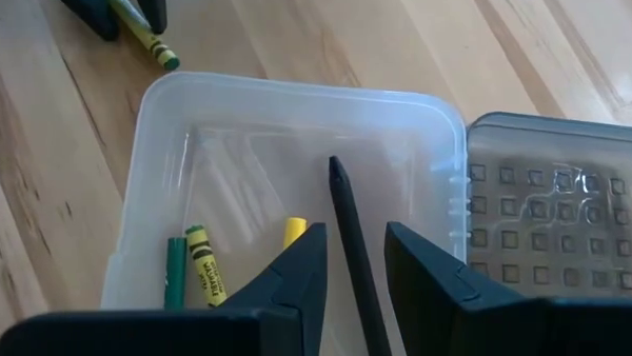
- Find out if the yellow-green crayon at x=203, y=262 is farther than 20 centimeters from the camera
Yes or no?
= No
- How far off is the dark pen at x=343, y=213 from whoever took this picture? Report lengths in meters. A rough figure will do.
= 0.16
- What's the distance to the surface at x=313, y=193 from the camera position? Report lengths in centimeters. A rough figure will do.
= 17
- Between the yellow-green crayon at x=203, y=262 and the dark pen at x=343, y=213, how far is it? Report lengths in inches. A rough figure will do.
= 3
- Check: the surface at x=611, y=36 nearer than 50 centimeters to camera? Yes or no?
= Yes
